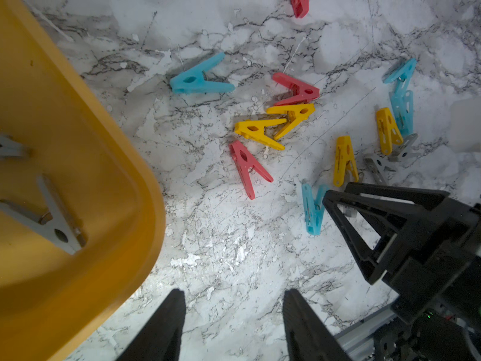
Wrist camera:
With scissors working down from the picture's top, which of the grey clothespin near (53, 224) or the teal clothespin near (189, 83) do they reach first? The teal clothespin
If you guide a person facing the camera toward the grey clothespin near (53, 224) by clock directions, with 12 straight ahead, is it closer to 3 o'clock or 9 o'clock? 3 o'clock
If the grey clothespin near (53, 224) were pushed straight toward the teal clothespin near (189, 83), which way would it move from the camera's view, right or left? Right
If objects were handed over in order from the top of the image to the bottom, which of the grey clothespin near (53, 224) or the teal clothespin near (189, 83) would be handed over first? The teal clothespin
